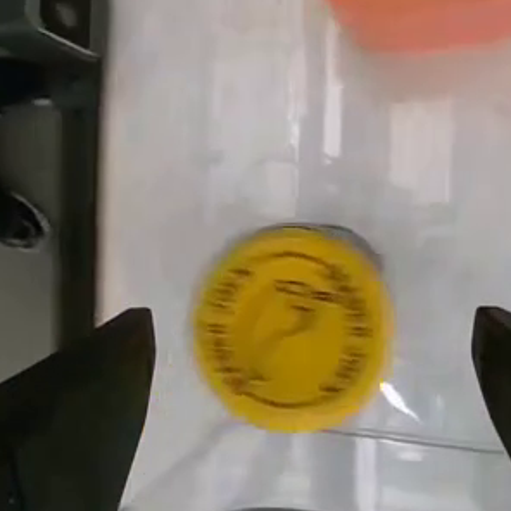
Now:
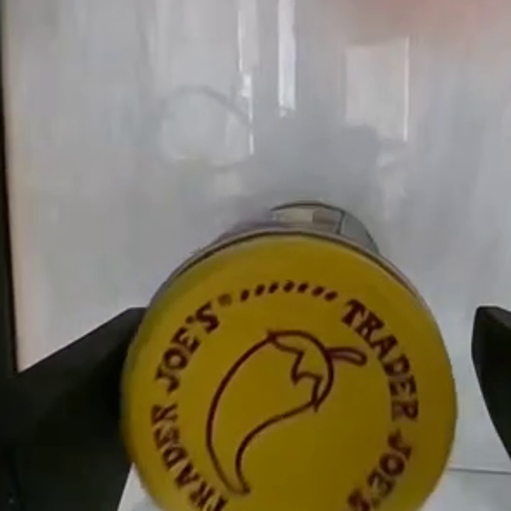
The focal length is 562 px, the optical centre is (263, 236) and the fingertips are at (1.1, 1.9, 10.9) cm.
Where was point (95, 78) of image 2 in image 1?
[173, 126]
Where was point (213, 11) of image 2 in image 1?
[266, 79]
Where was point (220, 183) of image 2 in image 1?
[269, 209]
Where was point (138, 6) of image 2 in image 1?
[209, 75]
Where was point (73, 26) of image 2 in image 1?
[157, 89]
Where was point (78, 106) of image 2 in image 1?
[159, 146]
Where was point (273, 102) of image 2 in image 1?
[313, 149]
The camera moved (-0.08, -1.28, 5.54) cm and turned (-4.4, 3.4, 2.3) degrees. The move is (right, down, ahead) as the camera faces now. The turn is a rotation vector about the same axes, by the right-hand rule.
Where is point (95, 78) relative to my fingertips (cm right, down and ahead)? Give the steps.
Match in image 1: (173, 126)
Lens distortion: small
With the camera's turn undone = (173, 126) rotated by (4.4, -3.4, -2.3) degrees = (131, 83)
Disparity in x = 131 − 95 = 36 px
Pixels from centre = 131 − 263 = -132 px
Depth = (focal length × move right − pixels from centre × move ahead) / disparity = (562 × (-0.08) − (-132) × 5.54) / 36 = (-44.96 − (-731.28)) / 36 = 686.32 / 36 = 19.1 cm
Right of the camera = (x − centre x) × depth / focal length = (95 − 263) × 19.1 / 562 = -5.7 cm
Down from the camera = (y − centre y) × depth / focal length = (78 − 236) × 19.1 / 562 = -5.4 cm
From the fingertips = (right, down, depth) − fingertips = (-5.7, -5.4, 19.1) − (1.1, 1.9, 10.9) = (-6.8, -7.3, 8.2) cm
Would closing now pinch that exact spot? no
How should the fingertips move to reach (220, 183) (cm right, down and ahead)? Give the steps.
Match in image 1: (269, 209)
Lens distortion: small
With the camera's turn undone = (269, 209) rotated by (4.4, -3.4, -2.3) degrees = (234, 166)
Disparity in y = 166 − 183 = -17 px
Pixels from centre = 166 − 236 = -70 px
Depth = (focal length × move down − pixels from centre × move ahead) / disparity = (562 × (-1.28) − (-70) × 5.54) / (-17) = (-719.36 − (-387.8)) / (-17) = -331.56 / (-17) = 19.5 cm
Right of the camera = (x − centre x) × depth / focal length = (220 − 263) × 19.5 / 562 = -1.5 cm
Down from the camera = (y − centre y) × depth / focal length = (183 − 236) × 19.5 / 562 = -1.8 cm
From the fingertips = (right, down, depth) − fingertips = (-1.5, -1.8, 19.5) − (1.1, 1.9, 10.9) = (-2.6, -3.7, 8.6) cm
Would closing now pinch that exact spot? no
